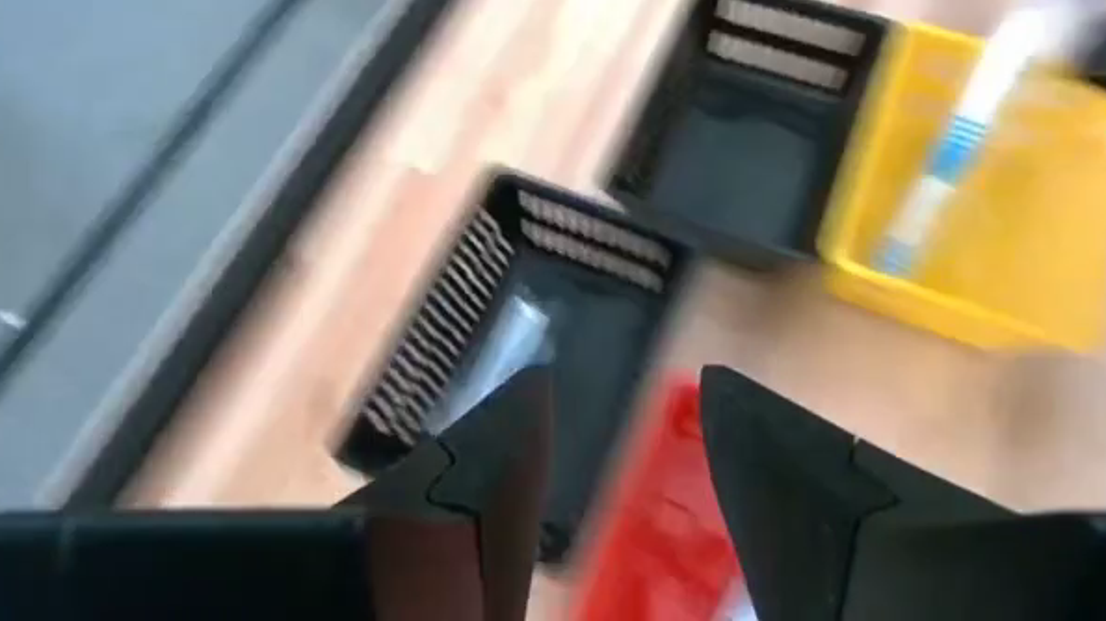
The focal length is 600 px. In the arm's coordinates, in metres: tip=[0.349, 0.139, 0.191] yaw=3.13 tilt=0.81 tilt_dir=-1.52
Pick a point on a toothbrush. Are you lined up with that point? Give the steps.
Toothbrush: at (987, 90)
Going straight down, the gripper lands at: (624, 498)
Offset right in the image ≈ 0.184 m
Offset up in the image ≈ 0.187 m
Image right, in the arm's axes = (cos(yaw), sin(yaw)) = (cos(3.13), sin(3.13)) = (-1.000, 0.012)
Image up, in the arm's axes = (-sin(yaw), cos(yaw)) = (-0.012, -1.000)
Move = offset right × image right + offset up × image up = 0.184 × (-1.000, 0.012) + 0.187 × (-0.012, -1.000) = (-0.186, -0.185) m
Goal = tip + move = (0.349, 0.139) + (-0.186, -0.185) = (0.163, -0.046) m
Distance to move = √((-0.186)² + (-0.185)²) = 0.262 m
Lined up (within 0.02 m)? 0.262 ≥ 0.02, so no
